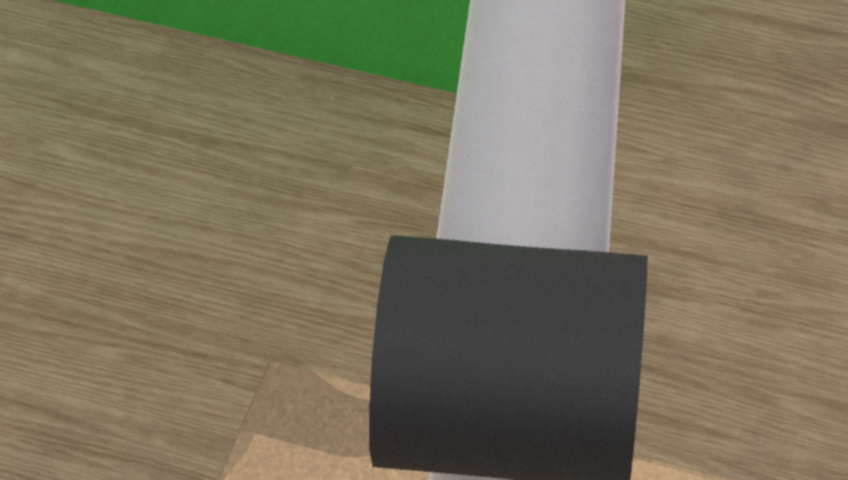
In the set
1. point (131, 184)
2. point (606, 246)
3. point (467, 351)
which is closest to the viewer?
point (467, 351)

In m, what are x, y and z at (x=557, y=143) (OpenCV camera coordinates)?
(0.052, -0.038, 0.858)

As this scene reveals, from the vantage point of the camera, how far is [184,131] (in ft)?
7.695

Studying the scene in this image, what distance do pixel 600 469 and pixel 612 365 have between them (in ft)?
0.137

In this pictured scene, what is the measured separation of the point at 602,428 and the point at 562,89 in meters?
0.163

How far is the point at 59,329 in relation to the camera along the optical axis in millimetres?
2187

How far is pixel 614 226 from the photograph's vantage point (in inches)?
88.92

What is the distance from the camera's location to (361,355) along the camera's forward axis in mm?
2163

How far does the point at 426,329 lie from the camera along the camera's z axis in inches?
30.76

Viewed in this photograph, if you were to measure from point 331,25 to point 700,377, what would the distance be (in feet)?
1.825

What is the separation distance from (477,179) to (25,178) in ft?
5.000

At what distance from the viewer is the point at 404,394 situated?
2.567 ft

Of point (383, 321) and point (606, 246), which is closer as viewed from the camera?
point (383, 321)

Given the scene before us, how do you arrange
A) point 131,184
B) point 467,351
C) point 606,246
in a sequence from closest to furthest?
1. point 467,351
2. point 606,246
3. point 131,184

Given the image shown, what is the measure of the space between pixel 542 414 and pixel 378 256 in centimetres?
146.3

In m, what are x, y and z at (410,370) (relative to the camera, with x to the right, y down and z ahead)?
(-0.005, 0.046, 0.780)

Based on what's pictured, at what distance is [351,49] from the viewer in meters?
2.367

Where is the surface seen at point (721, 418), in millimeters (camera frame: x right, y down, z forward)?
(286, 172, 2112)

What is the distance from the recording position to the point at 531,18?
91.0 cm

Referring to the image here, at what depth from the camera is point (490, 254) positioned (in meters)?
0.803

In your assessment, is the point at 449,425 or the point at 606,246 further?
the point at 606,246

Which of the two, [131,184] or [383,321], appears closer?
[383,321]

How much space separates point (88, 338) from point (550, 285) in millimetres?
1445
